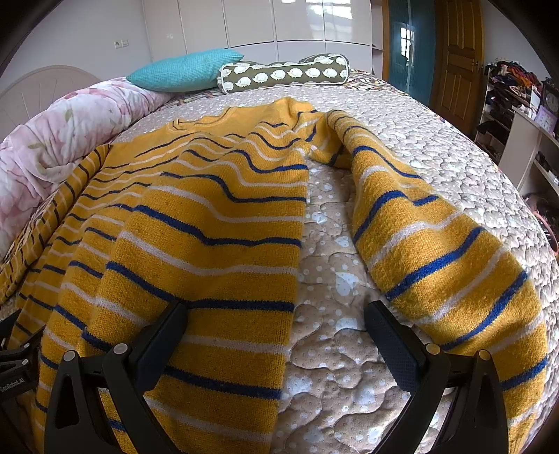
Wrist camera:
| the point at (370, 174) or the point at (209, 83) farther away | point at (209, 83) |
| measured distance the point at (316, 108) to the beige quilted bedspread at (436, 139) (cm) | 22 |
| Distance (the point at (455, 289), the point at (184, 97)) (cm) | 99 |
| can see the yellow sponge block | No. |
